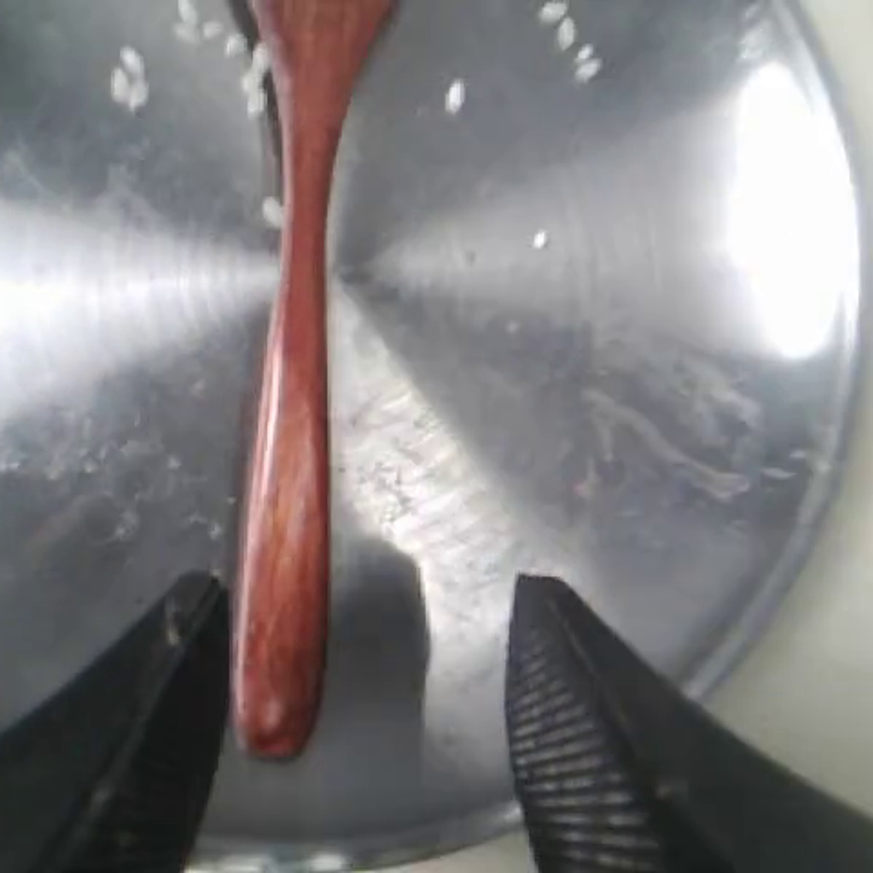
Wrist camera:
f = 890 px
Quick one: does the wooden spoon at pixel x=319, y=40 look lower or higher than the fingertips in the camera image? Higher.
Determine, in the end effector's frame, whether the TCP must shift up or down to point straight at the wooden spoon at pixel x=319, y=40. Up.
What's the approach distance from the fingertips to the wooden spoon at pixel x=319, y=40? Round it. 7 cm.
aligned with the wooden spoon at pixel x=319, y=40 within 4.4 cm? Nope.
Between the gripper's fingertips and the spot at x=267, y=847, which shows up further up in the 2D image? The gripper's fingertips.
